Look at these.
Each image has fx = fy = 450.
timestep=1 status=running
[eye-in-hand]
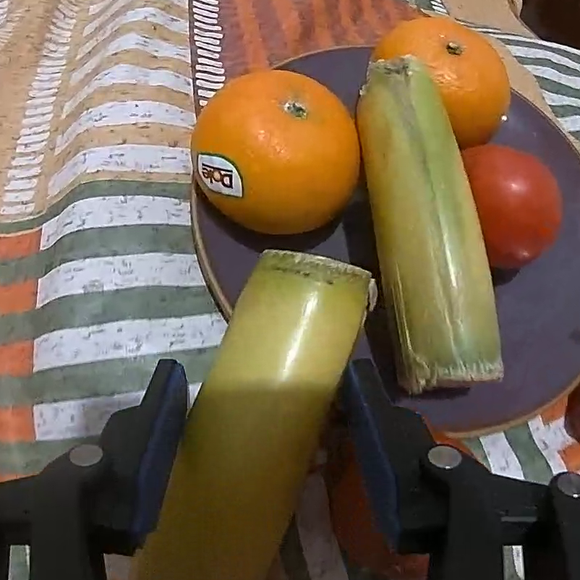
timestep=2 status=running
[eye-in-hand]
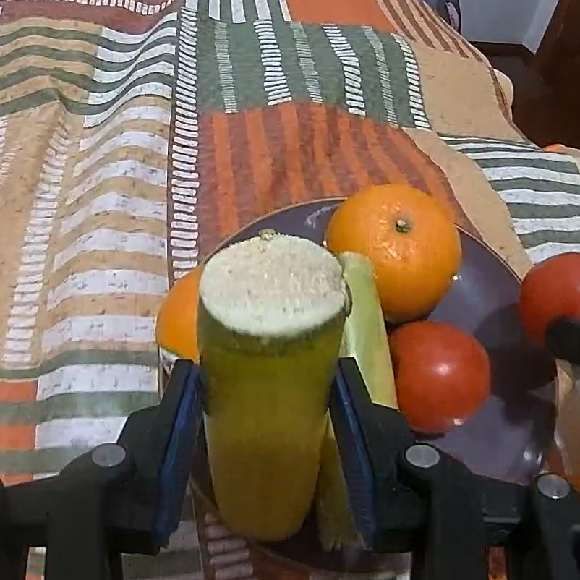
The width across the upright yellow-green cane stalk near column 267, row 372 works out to 3 centimeters.
